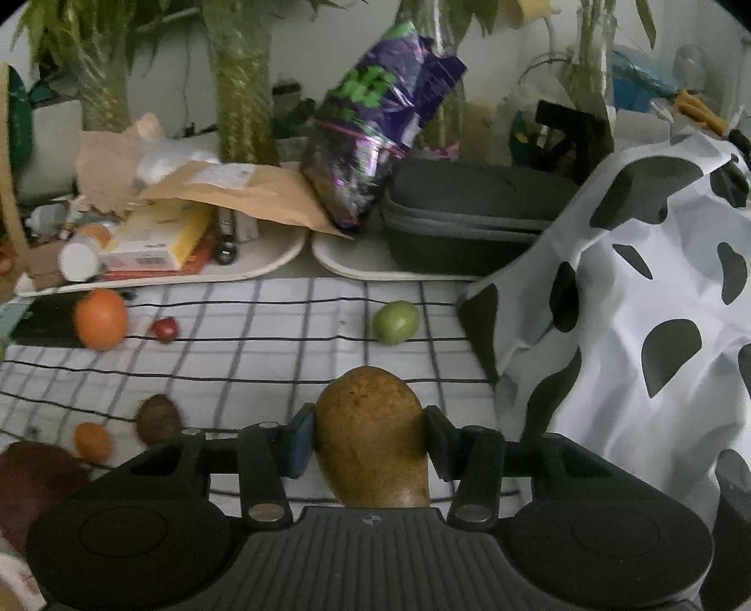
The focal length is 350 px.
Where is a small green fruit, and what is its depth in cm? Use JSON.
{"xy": [395, 322], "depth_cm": 23.4}
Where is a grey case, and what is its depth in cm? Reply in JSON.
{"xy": [470, 221], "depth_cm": 23.8}
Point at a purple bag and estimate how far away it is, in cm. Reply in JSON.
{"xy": [376, 122], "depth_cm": 27.4}
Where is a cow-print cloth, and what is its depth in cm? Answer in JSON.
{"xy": [633, 306], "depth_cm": 15.1}
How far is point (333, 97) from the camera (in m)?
0.271
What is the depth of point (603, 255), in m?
0.167
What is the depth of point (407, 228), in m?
0.250
